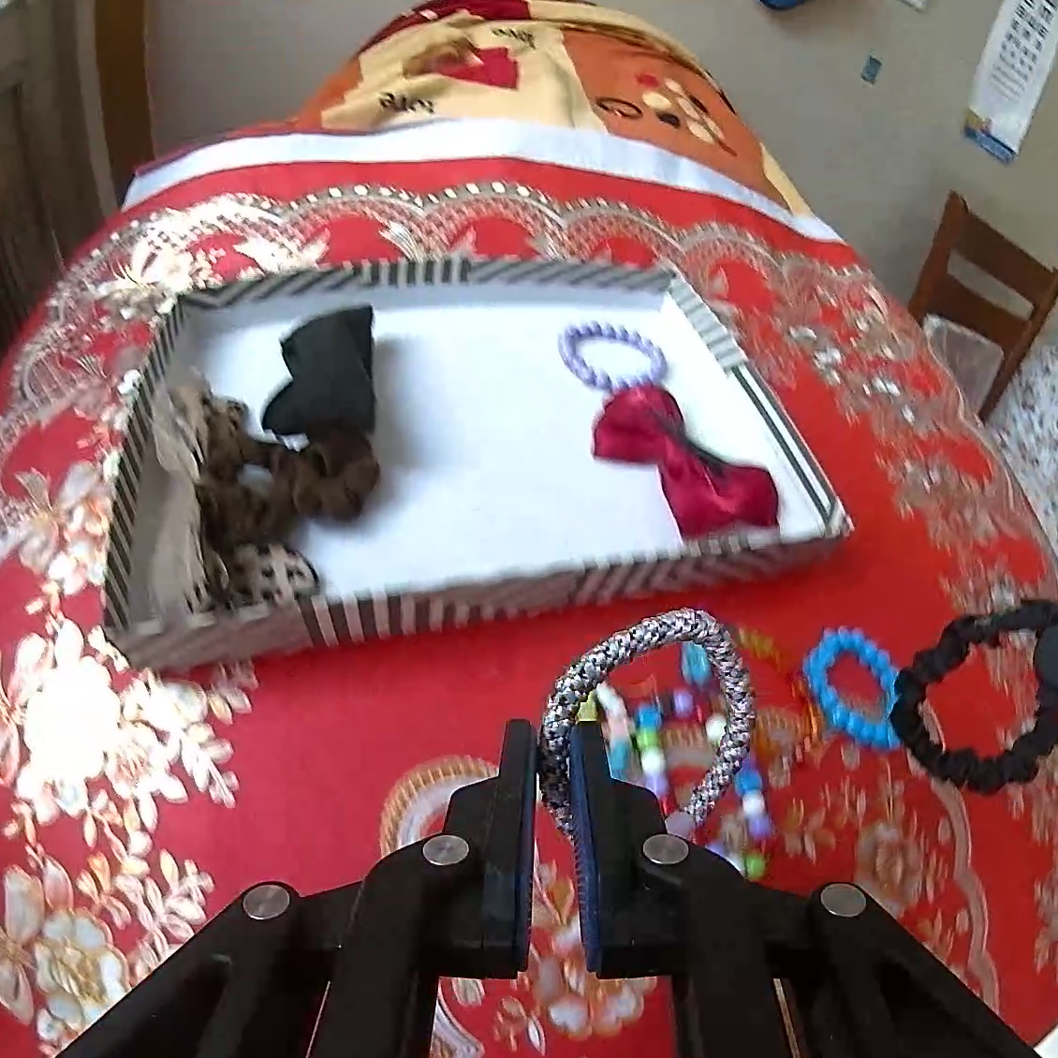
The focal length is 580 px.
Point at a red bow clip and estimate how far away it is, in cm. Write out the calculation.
Position in the image: (640, 428)
Edge pixels: (604, 407), (751, 525)
Apparent size = √((751 - 604)² + (525 - 407)²) = 189 px
Physical size ≈ 9.5 cm
Depth = focal length × physical size / apparent size = 580 × 9.5 / 189 = 29.2 cm
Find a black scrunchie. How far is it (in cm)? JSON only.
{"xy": [911, 682], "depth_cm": 15.7}
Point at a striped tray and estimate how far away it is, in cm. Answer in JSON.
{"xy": [495, 512], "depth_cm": 25.7}
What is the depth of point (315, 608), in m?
0.180
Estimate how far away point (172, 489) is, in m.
0.199
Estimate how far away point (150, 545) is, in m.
0.197
